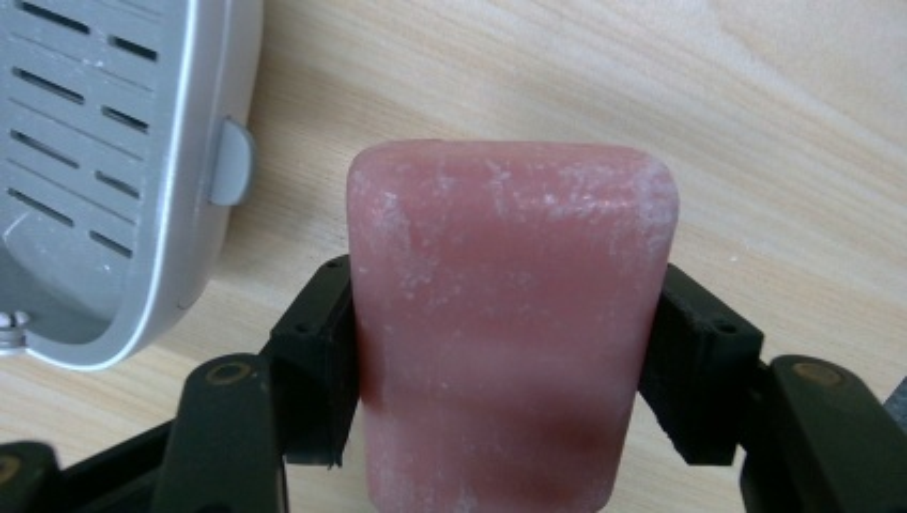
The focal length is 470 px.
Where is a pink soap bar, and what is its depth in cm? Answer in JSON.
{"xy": [512, 234], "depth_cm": 6.9}
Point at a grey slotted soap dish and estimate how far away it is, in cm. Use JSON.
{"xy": [127, 71], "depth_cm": 10.9}
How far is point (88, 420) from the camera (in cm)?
18.5
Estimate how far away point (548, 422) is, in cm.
8.1
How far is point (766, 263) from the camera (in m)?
0.150
